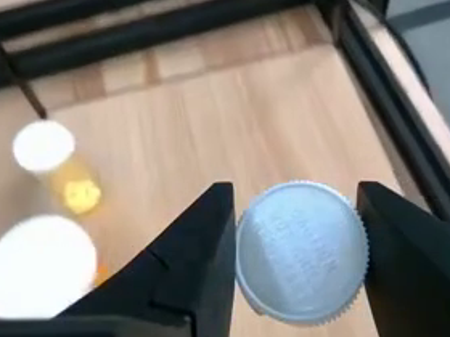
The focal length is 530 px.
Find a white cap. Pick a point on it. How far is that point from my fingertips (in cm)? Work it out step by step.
Where the fingertips would meet: at (309, 208), depth ≈ 10.9 cm
White cap: at (298, 252), depth ≈ 9.9 cm
Ahead = object depth − fingertip depth = 9.9 − 10.9 = -1.0 cm
Right of the fingertips ≈ -0.3 cm
Down from the fingertips ≈ 0.7 cm
Total distance = √(ahead² + right² + down²) = √((-1.0)² + (-0.3)² + 0.7²) = 1.3 cm
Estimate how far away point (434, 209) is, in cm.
31.0
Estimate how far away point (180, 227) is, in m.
0.08
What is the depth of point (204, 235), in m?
0.08
